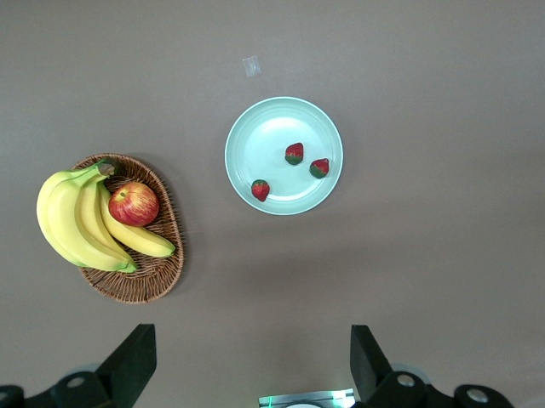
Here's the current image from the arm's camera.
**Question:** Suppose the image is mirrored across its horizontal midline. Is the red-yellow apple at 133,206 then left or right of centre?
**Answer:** left

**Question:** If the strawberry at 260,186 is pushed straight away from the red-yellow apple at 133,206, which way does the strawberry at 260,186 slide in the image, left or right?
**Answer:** right

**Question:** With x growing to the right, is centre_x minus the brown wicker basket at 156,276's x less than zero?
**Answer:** no

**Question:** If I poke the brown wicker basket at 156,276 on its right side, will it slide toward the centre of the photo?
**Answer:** no

